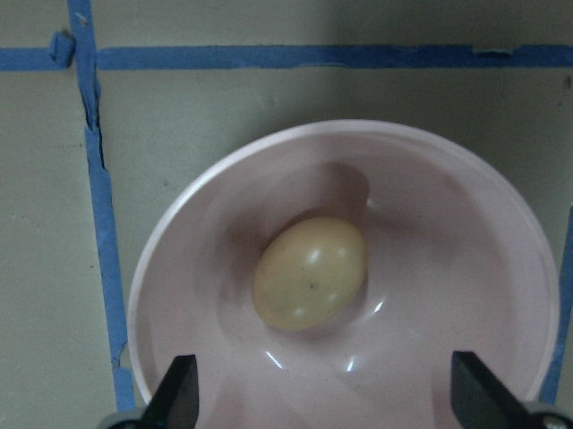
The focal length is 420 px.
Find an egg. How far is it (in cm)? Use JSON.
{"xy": [311, 270], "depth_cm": 17.5}
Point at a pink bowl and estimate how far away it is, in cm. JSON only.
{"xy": [462, 279], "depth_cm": 18.1}
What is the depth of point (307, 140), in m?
0.14
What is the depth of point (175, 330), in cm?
16.3
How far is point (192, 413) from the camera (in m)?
0.14
